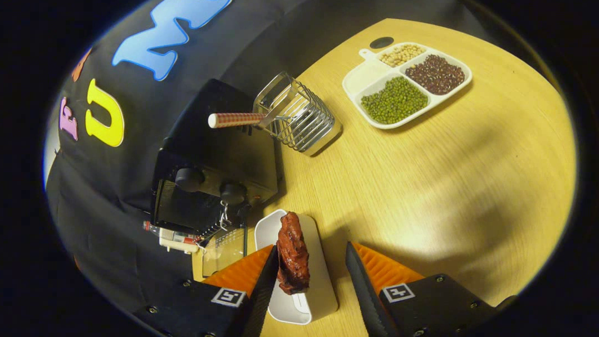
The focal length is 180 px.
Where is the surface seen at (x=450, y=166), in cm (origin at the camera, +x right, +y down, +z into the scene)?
(12.1, -0.2, 10.5)

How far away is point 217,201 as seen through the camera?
28.0 cm

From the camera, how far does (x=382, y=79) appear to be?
17.0cm

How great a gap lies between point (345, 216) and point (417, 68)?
0.207 meters

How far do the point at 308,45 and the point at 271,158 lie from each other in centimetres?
30.9

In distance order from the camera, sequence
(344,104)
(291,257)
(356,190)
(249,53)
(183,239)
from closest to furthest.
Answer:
(291,257) < (356,190) < (344,104) < (249,53) < (183,239)

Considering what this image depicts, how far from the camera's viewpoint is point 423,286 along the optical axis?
0.053m

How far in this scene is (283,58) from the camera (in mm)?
337

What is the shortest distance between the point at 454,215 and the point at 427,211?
0.024 meters

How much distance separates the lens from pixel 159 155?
0.495ft

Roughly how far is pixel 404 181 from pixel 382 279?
9.5 centimetres

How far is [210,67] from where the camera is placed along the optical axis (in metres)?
0.320

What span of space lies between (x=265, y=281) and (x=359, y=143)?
173mm

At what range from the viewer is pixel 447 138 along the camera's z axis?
0.370 feet

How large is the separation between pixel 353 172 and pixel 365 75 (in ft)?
0.493

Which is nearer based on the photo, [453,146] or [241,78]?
[453,146]

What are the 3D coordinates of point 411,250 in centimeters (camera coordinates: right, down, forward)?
(8.7, 7.4, 10.5)

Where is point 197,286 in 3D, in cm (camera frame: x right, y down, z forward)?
(-5.5, 7.0, 6.2)

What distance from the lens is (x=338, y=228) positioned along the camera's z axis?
166 millimetres

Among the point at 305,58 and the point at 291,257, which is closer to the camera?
the point at 291,257

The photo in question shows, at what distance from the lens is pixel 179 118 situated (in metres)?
0.181

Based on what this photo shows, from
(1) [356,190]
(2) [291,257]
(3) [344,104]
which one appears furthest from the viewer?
(3) [344,104]
